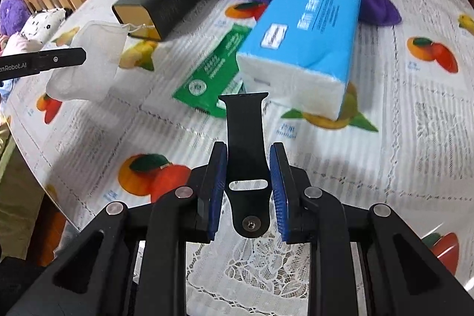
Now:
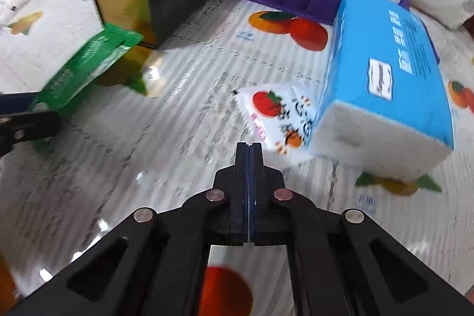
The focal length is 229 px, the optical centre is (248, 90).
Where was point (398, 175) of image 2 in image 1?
[320, 111]
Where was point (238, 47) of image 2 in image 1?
[214, 32]
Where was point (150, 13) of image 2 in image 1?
[151, 20]
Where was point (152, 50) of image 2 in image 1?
[158, 43]
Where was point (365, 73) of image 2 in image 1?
[264, 34]
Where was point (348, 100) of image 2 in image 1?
[245, 52]
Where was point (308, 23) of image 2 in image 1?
hidden
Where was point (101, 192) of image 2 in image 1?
[123, 128]
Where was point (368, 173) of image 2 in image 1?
[295, 109]
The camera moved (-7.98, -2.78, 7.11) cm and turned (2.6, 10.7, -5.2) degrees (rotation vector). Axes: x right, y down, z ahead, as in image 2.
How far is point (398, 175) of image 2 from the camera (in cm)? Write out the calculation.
Same point in image 1: (320, 111)
Lens distortion: too large to triangulate
Estimated depth ≈ 12.3 cm
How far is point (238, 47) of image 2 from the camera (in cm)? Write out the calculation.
Same point in image 1: (214, 32)
Lens distortion: small
Corrected for the turn = (214, 32) rotated by (-2.6, -10.7, 5.2) degrees = (174, 36)
Shift in x = 174 − 238 = -64 px
Pixels from centre = 174 − 248 = -74 px
Depth = (focal length × move right − pixels from centre × move ahead) ÷ shift = (229 × (-7.98) − (-74) × 7.11) ÷ (-64) = (-1827.42 − (-526.14)) ÷ (-64) = -1301.28 ÷ (-64) = 20.3 cm
